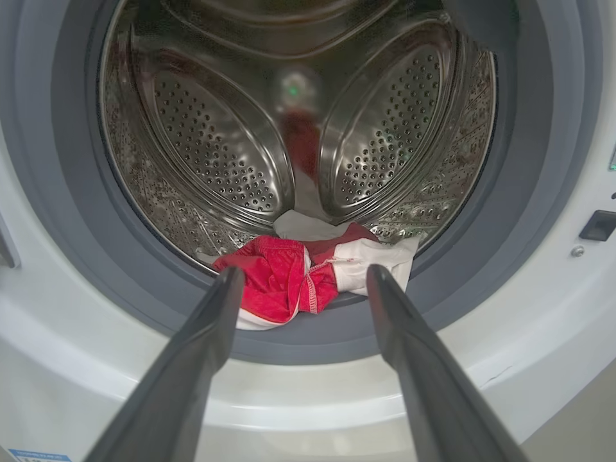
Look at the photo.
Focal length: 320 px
> Relative to the point at (44, 345), how far back does the point at (382, 138) sit?
[A] 11 inches
[B] 5 inches
[A] 11 inches
> need distance the point at (285, 69) to the point at (99, 359)
[A] 17 inches
[B] 10 inches
[A] 17 inches
> What's the z-distance of the point at (52, 364) from the camera?
[A] 9 inches
[B] 6 inches
[A] 9 inches
> camera distance: the point at (99, 359) less than the point at (581, 253)?
[A] No
[B] Yes
[A] No
> Range to the point at (285, 69)?
[A] 18 inches
[B] 12 inches
[A] 18 inches
> How much distance separates the camera from the point at (525, 244)?
[A] 5 inches
[B] 8 inches
[B] 8 inches
